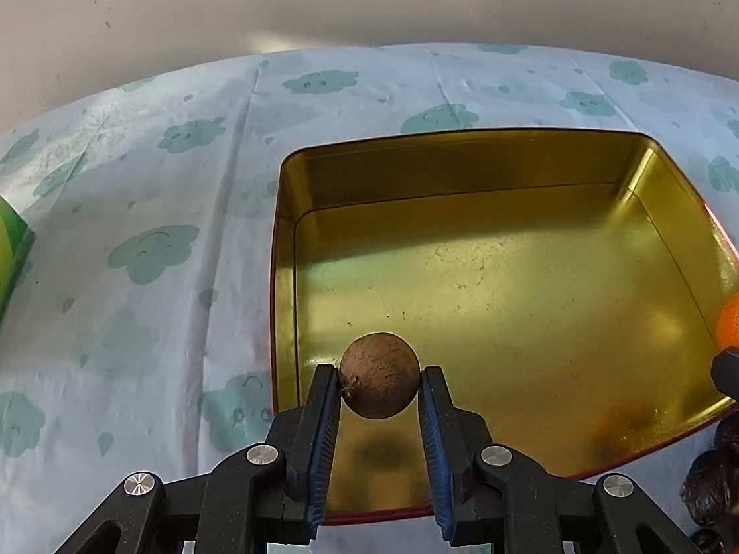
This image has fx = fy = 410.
| width (the small brown round fruit) | 2.3 centimeters |
| the gold tin tray depth (from camera) | 23.0 centimeters |
